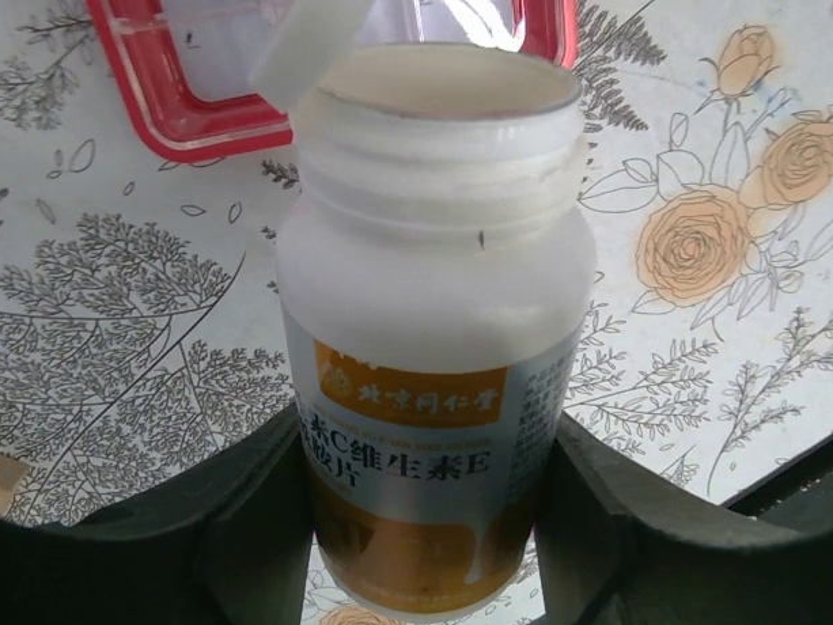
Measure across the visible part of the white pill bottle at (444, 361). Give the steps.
Real size ≈ 10.4 cm
Edges: (416, 43), (467, 613)
Apparent size = √((467 - 416)² + (613 - 43)²) = 572 px
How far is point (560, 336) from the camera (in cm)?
8.3
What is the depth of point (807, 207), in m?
0.193
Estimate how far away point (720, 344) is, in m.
0.215
